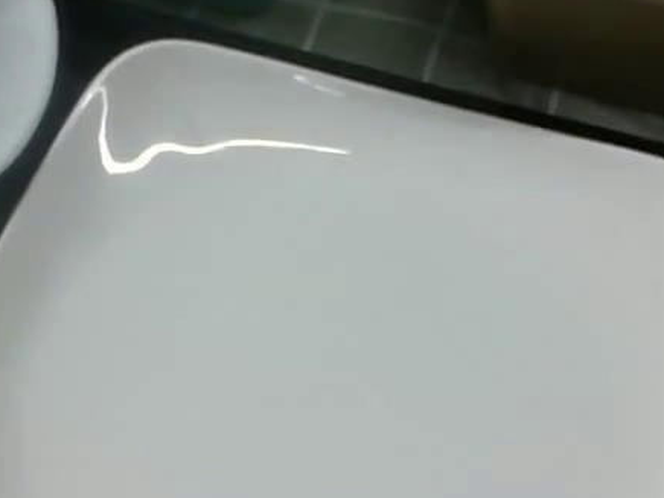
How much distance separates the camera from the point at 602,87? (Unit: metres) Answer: 0.513
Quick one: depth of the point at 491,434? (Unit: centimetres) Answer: 43.5
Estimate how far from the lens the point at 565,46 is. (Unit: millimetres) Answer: 493
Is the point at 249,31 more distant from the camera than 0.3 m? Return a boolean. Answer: true
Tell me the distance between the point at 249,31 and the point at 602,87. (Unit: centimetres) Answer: 13.6
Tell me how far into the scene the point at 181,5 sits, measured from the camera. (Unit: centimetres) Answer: 54.2
